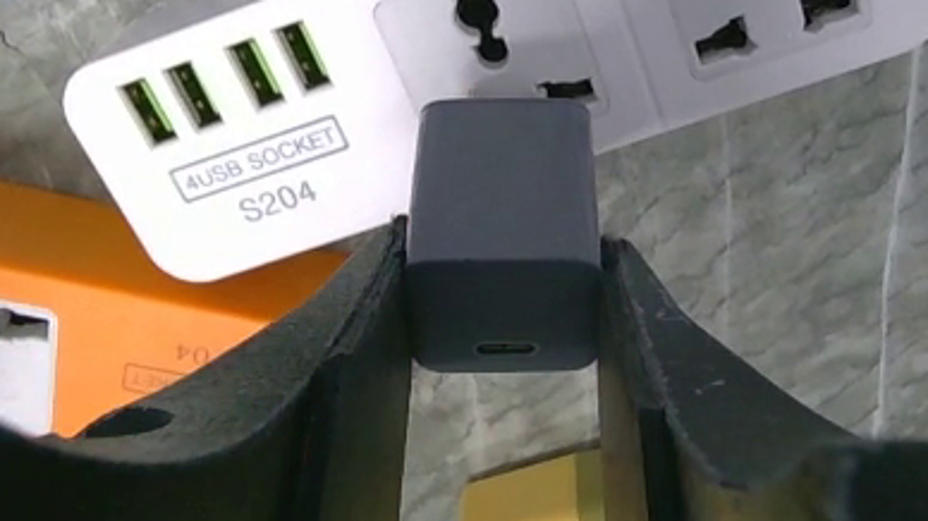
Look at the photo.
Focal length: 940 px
Input: To get to the white power strip, does the dark grey plug adapter need to travel up or down in the frame?
Output: up
Input: Is the dark grey plug adapter thinner than 6 centimeters in width?
Output: Yes
